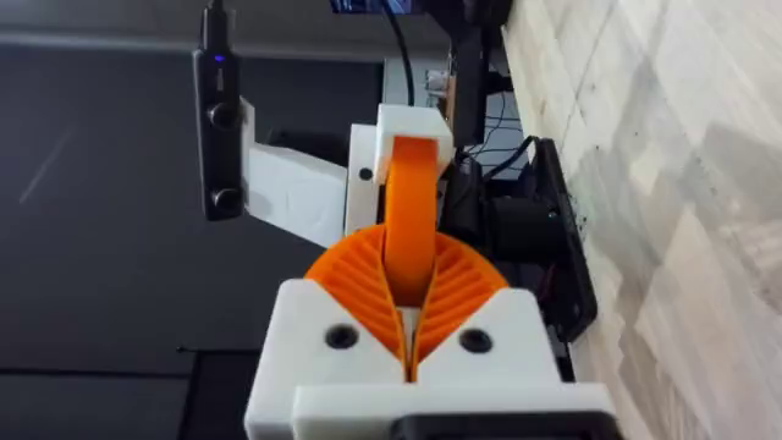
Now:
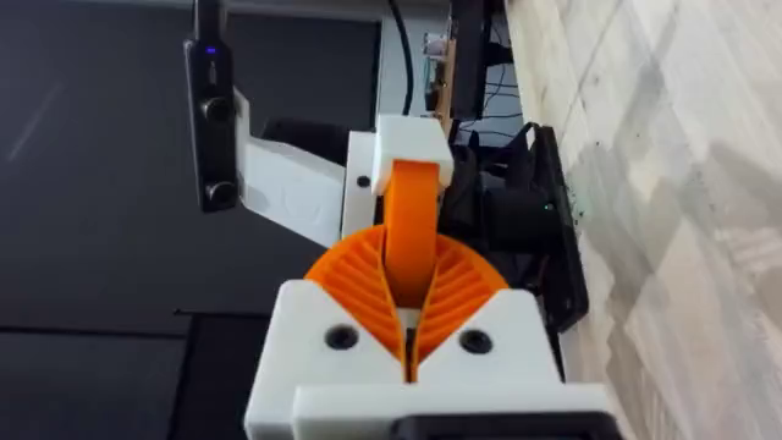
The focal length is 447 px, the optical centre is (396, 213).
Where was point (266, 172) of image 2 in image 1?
[271, 176]
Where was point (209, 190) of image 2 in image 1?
[214, 196]
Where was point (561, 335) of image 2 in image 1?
[571, 344]
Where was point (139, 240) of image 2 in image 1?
[145, 278]
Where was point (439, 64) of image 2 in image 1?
[440, 99]
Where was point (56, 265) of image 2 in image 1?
[61, 305]
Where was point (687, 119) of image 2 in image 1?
[682, 109]
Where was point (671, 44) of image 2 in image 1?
[662, 42]
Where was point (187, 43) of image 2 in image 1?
[196, 52]
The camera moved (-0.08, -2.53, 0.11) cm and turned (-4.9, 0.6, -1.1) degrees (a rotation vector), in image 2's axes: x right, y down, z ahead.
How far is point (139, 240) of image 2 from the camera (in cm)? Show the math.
In image 1: (145, 278)
Lens distortion: small
Corrected for the turn = (145, 278) rotated by (4.9, -0.6, 1.1) degrees = (140, 235)
Disparity in y = 235 - 240 = -5 px, too small to triangulate
Estimated depth: about 228.3 cm
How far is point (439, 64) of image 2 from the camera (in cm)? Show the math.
In image 1: (440, 99)
Lens distortion: small
Corrected for the turn = (440, 99) rotated by (4.9, -0.6, 1.1) degrees = (439, 58)
Disparity in y = 58 - 64 = -6 px, too small to triangulate
Estimated depth: about 198.4 cm
